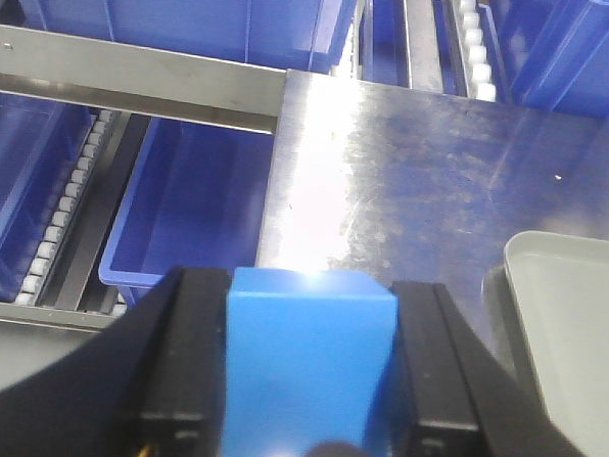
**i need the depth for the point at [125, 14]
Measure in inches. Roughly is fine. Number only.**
19

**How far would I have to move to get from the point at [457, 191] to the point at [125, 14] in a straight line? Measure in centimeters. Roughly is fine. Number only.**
35

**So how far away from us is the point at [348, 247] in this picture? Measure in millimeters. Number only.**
367

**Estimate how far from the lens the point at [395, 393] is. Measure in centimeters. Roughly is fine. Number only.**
9

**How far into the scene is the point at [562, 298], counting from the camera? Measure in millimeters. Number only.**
364

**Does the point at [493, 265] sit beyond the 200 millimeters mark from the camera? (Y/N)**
Y

